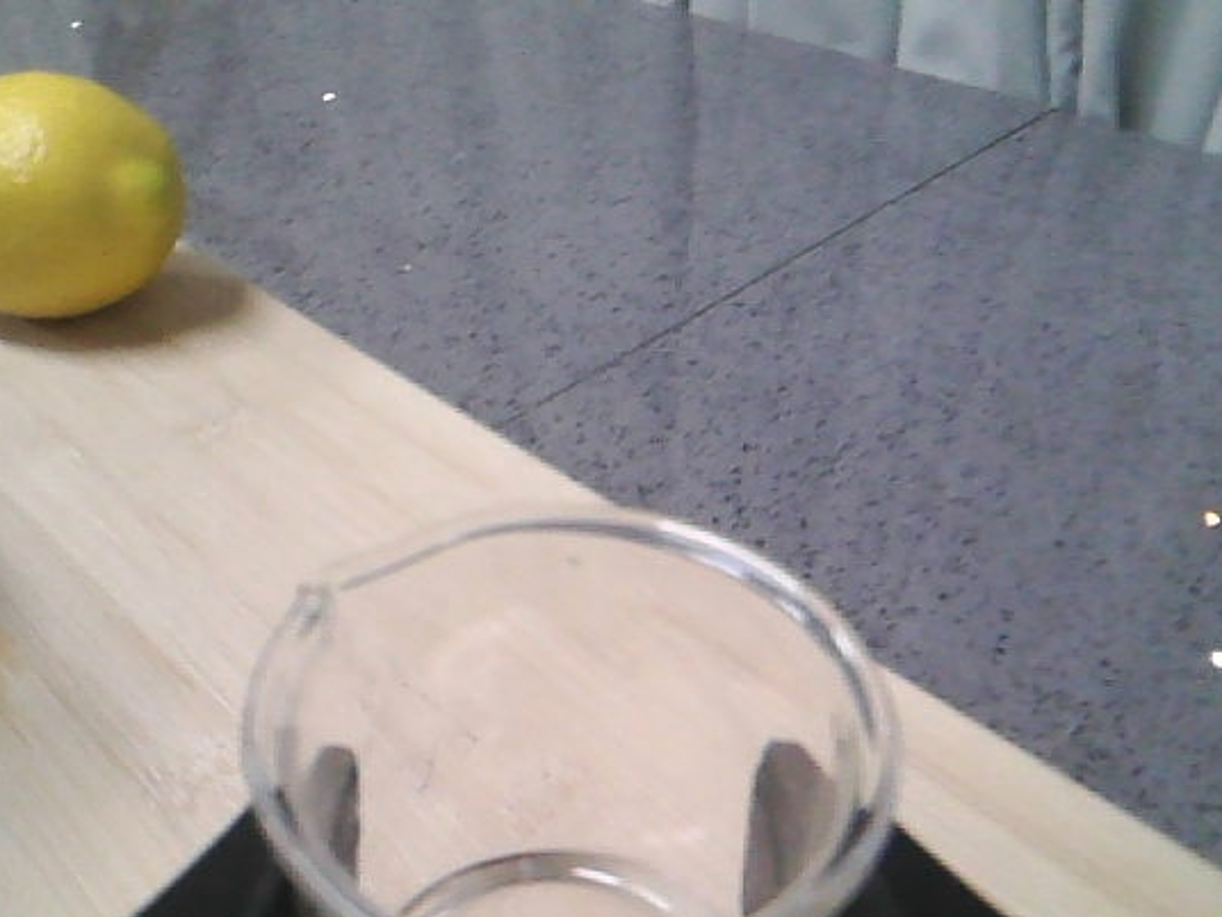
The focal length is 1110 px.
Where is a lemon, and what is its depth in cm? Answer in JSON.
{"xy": [35, 188], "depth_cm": 27.7}
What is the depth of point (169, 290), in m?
0.330
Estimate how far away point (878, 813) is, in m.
0.097
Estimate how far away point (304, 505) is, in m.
0.253
